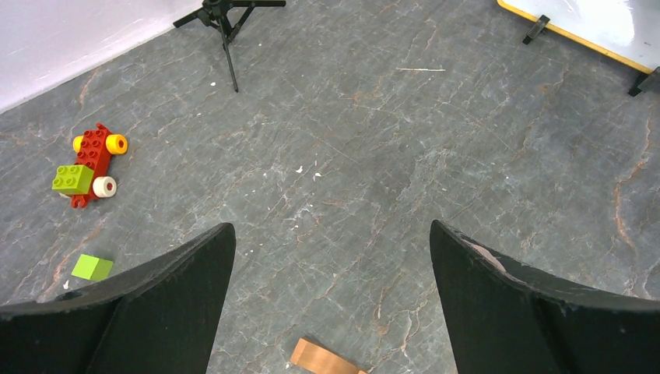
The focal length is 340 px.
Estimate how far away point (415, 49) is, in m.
0.502
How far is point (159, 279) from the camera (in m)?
0.085
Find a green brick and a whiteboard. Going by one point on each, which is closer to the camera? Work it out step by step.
Green brick: pixel (71, 182), depth ≈ 39.9 cm
Whiteboard: pixel (610, 25), depth ≈ 44.0 cm
Compare the depths: 39.9 < 44.0
Closer to the camera: green brick
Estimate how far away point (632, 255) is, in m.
0.369
